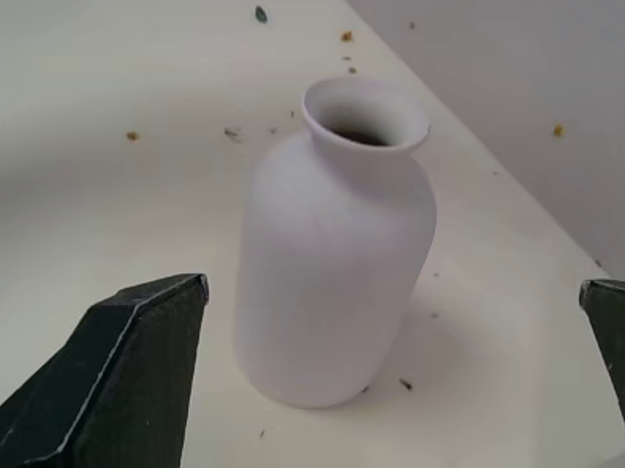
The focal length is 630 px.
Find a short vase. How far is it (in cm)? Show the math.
Position in the image: (333, 266)
Edges: (244, 220), (423, 265)
Apparent span = √((423 − 244)² + (265 − 220)²) = 185 px
Actual span ≈ 7.1 cm
Distance = focal length × actual span ÷ apparent span = 630 × 7.1 ÷ 185 = 24.2 cm
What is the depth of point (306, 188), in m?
0.223
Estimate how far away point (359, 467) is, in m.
0.274
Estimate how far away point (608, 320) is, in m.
0.099
